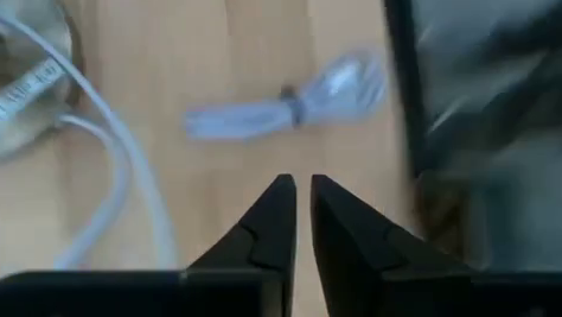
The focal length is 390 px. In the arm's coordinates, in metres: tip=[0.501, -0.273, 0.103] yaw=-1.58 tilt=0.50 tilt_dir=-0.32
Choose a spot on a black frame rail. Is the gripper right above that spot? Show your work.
Black frame rail: pixel (395, 33)
Where the gripper would land: (256, 179)
Error right in the picture ≈ 0.077 m
Error up in the picture ≈ 0.080 m
Picture right, in the arm's axes = (cos(yaw), sin(yaw)) = (cos(-1.58), sin(-1.58)) = (-0.009, -1.000)
Picture up, in the arm's axes = (-sin(yaw), cos(yaw)) = (1.000, -0.009)
Move = error right × picture right + error up × picture up = 0.077 × (-0.009, -1.000) + 0.080 × (1.000, -0.009) = (0.079, -0.078) m
Target = tip + move = (0.501, -0.273) + (0.079, -0.078) = (0.580, -0.351) m
Length of the move = √(0.079² + (-0.078)²) = 0.111 m
Lined up (within 0.02 m)? 0.111 ≥ 0.02, so no
